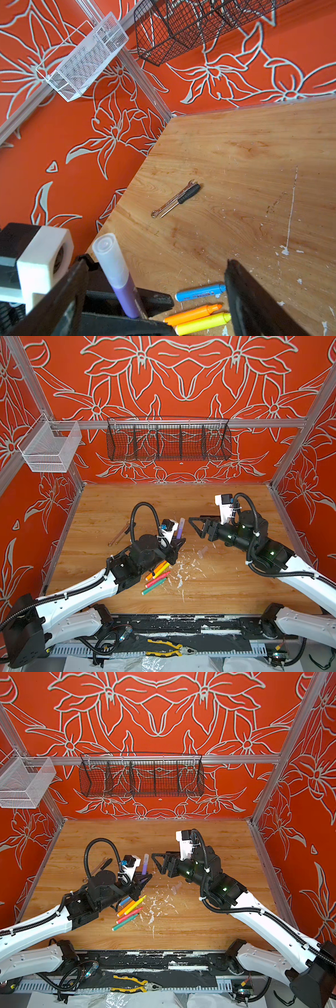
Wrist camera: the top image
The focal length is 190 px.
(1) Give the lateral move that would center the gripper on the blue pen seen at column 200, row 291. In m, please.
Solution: Close to 0.089 metres to the right.
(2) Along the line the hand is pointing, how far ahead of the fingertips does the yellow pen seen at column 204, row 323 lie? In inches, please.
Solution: Estimated 4.5 inches.
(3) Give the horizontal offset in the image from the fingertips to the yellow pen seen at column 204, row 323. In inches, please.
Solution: Approximately 3.4 inches to the right.
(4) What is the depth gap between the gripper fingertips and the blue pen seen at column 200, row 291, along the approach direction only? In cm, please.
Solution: I'd say 15.8 centimetres.
